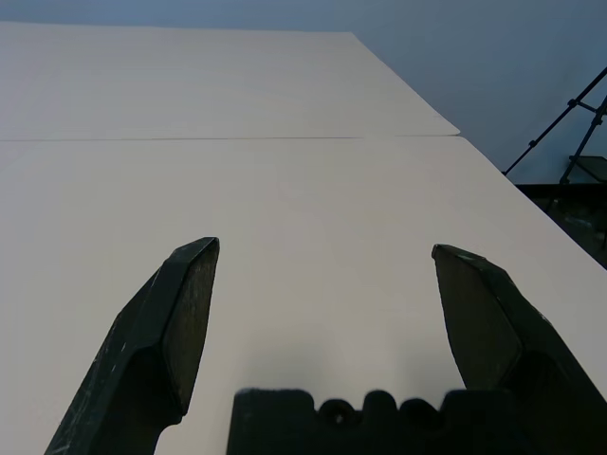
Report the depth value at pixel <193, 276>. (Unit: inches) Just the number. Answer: 3.8
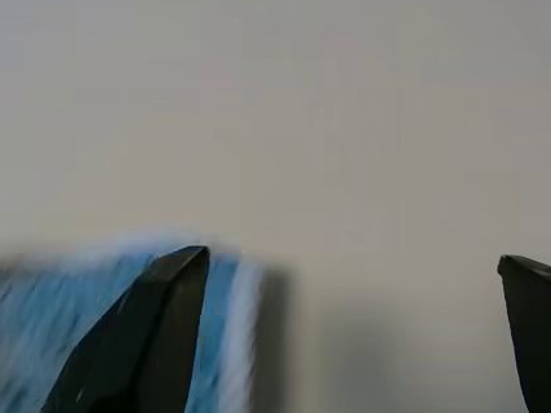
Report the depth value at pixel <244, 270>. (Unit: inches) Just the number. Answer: 7.3
